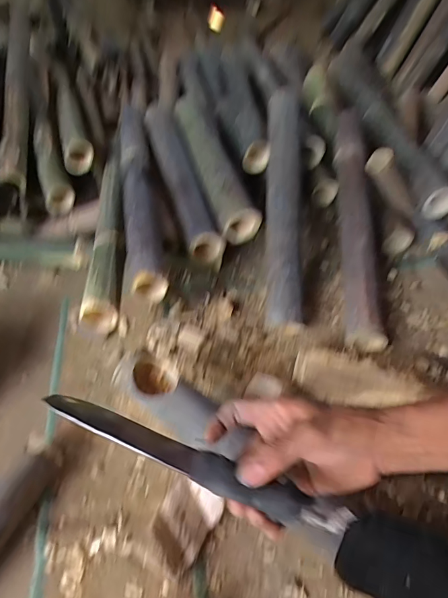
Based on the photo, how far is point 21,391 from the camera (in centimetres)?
71.3

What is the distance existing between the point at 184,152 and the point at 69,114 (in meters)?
0.361

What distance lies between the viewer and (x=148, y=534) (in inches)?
19.92

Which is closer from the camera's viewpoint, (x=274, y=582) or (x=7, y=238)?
(x=274, y=582)

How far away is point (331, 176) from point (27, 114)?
0.760 meters

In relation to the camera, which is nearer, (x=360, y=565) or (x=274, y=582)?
(x=360, y=565)

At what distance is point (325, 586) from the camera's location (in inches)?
20.31

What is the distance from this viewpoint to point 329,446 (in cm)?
33.4

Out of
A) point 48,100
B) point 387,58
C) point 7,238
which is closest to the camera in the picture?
point 7,238

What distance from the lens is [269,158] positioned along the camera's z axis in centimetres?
90.5

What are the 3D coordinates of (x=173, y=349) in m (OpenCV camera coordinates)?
(-0.092, 0.092, 0.748)

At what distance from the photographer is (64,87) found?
118.6 centimetres

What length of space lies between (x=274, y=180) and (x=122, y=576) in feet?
2.504

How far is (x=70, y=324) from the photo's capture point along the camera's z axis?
77.0 centimetres

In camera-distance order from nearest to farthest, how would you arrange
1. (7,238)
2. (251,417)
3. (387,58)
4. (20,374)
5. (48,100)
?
(251,417) < (20,374) < (7,238) < (48,100) < (387,58)

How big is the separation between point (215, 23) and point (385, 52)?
1029mm

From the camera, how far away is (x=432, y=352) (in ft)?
2.515

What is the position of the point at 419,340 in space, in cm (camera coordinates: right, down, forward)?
(37.1, 7.8, 78.3)

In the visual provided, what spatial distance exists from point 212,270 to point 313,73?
611 mm

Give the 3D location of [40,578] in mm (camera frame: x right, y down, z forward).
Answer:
(-226, 343, 507)

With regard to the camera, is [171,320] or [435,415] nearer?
[435,415]

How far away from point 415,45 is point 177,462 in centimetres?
213.9

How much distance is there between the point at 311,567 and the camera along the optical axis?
530 mm
